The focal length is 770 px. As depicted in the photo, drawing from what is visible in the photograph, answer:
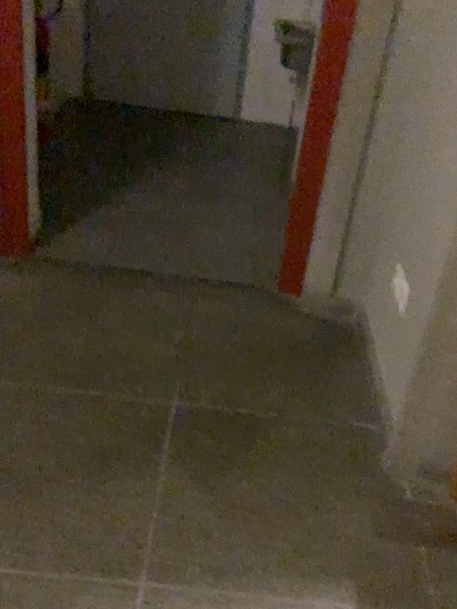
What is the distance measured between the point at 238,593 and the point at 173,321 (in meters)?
1.19

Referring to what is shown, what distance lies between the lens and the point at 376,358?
97.7 inches

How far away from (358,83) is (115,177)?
1.64 m

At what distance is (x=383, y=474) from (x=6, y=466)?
101 centimetres

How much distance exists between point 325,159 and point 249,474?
1.12 meters

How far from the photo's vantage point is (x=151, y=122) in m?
4.64

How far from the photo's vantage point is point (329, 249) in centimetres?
278

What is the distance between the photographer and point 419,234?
7.48 ft

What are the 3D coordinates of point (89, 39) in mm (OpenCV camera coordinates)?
(-844, -1612, 4777)

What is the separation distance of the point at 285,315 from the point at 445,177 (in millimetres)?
974

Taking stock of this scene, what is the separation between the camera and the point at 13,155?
2.77 m

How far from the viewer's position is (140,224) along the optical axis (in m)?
3.37

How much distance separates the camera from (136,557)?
1.75 metres

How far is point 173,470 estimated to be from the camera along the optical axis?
2014mm

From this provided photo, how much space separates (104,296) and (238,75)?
2.52 metres

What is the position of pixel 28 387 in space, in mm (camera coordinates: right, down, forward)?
(-592, 245, 2265)

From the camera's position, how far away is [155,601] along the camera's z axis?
165cm

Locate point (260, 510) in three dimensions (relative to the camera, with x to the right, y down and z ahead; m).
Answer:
(0.08, 0.52, 1.93)
